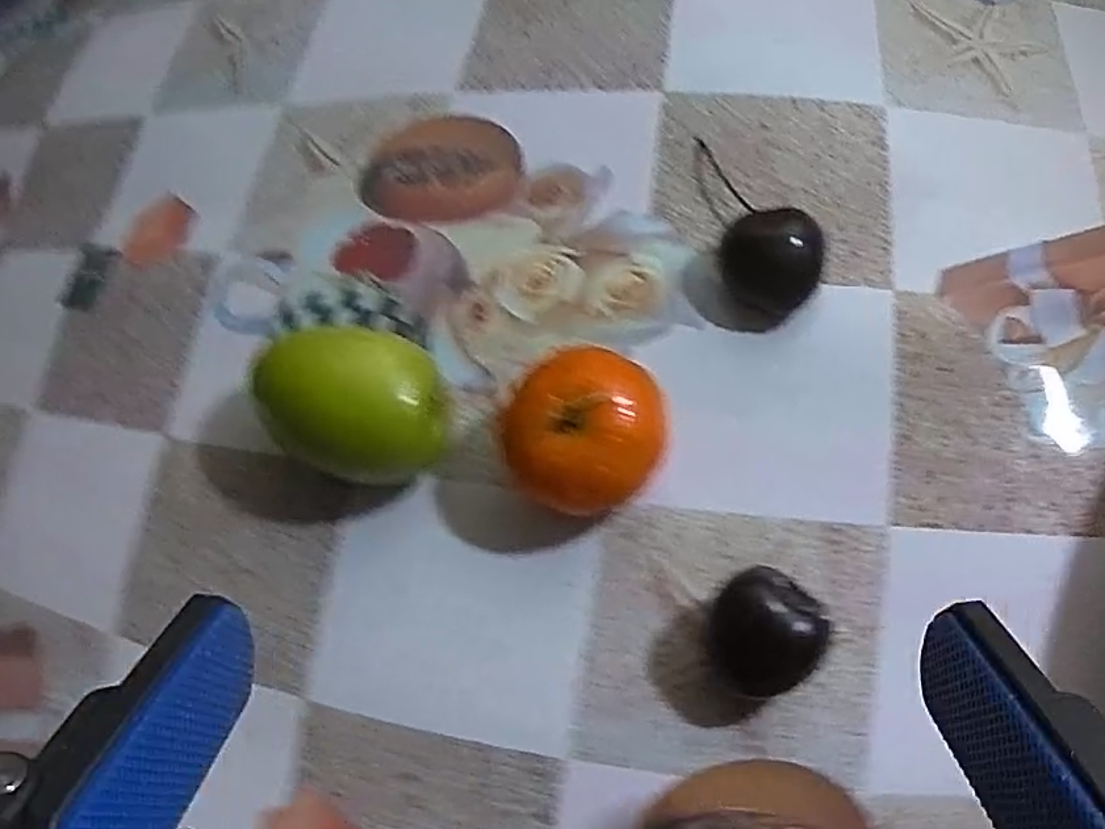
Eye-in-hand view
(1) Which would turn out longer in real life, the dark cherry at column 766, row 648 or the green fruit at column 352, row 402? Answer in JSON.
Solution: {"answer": "green fruit"}
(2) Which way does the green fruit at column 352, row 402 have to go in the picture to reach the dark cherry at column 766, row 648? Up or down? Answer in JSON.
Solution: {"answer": "down"}
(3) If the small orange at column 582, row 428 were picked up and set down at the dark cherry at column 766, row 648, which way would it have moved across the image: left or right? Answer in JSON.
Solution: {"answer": "right"}
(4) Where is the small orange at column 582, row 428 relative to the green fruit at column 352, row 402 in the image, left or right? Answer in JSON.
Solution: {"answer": "right"}
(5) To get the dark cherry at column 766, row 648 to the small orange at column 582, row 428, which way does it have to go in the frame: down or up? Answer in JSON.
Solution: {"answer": "up"}
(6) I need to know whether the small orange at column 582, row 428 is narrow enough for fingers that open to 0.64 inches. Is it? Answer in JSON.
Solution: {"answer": false}
